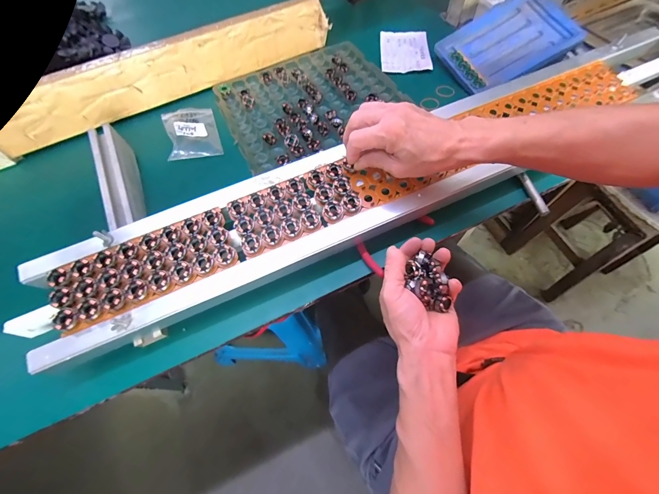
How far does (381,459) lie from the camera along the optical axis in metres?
0.44

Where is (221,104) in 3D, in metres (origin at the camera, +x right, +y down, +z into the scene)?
(-0.202, -0.268, 0.553)

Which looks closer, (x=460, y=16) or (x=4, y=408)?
(x=4, y=408)

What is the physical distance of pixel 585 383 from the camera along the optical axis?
0.855 feet

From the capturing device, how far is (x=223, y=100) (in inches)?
21.96

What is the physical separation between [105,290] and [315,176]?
0.28 m

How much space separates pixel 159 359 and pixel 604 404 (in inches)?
17.47

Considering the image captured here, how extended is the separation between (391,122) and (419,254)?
15.1 cm

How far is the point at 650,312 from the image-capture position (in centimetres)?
102.9

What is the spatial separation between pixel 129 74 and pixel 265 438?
3.419 ft

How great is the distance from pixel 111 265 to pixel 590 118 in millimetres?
531

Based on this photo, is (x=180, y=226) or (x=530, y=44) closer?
(x=180, y=226)

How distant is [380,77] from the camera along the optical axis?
576mm

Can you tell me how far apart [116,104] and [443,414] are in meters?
0.69

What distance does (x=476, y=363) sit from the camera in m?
0.45

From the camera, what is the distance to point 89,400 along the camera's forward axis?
344 mm

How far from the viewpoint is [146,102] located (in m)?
0.55

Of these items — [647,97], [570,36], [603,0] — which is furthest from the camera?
[603,0]

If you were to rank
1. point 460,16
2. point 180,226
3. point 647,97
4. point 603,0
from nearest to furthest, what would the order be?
point 180,226
point 647,97
point 460,16
point 603,0

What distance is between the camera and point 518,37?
1.795 feet

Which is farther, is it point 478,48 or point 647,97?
point 478,48

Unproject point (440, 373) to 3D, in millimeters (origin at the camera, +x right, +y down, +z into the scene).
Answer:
(110, 125, 292)

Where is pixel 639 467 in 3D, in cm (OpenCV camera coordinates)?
(18.7, 13.3, 17.8)
